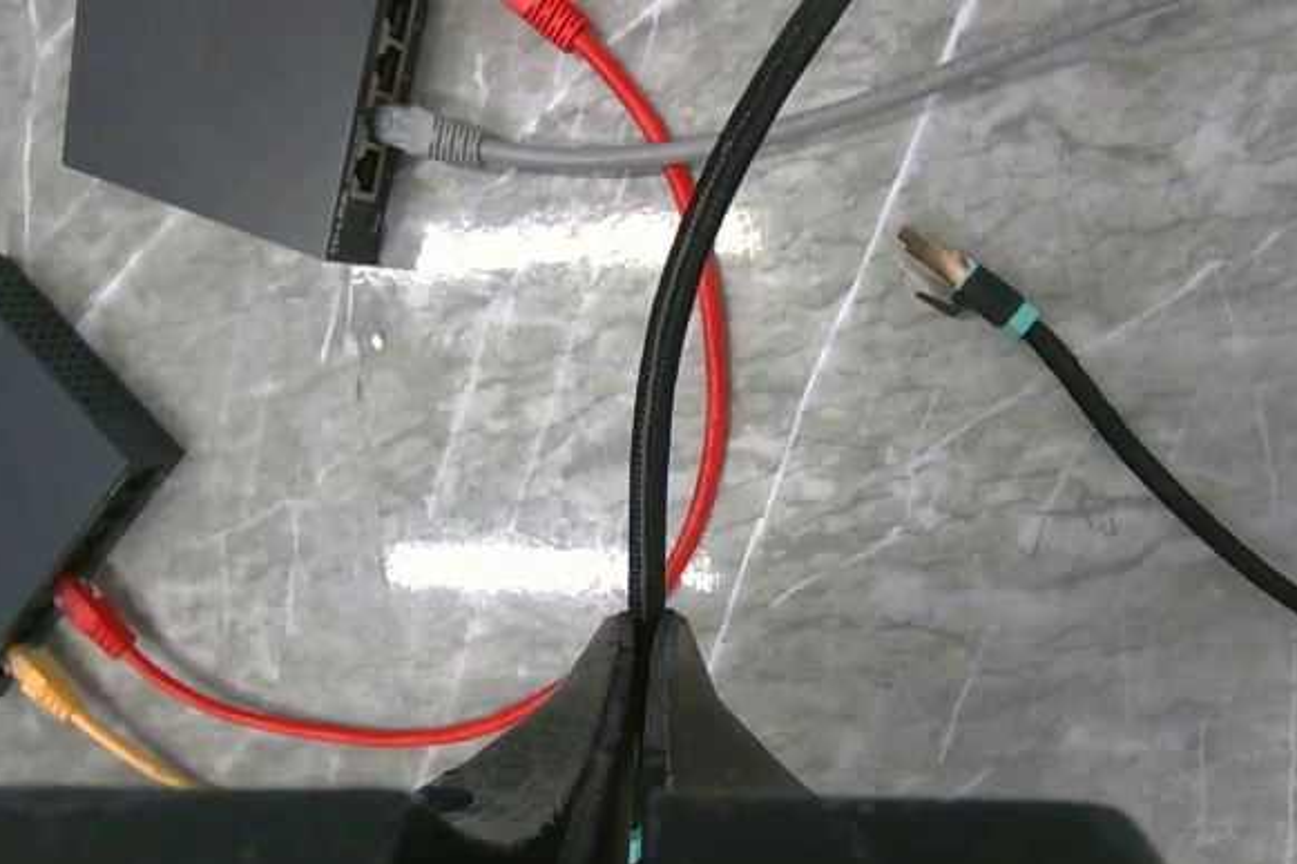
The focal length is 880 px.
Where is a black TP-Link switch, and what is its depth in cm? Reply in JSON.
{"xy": [222, 110], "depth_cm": 25.7}
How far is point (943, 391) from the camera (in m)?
0.247
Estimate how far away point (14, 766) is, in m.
0.379
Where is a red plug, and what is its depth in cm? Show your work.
Location: (83, 603)
Endpoints: (59, 581), (127, 648)
Size in the image = √((127 − 59)² + (648 − 581)²) = 95 px
Physical size ≈ 3.6 cm
Distance from the camera = focal length × physical size / size in the image = 880 × 3.6 / 95 = 33.3 cm
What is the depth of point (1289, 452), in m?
0.229
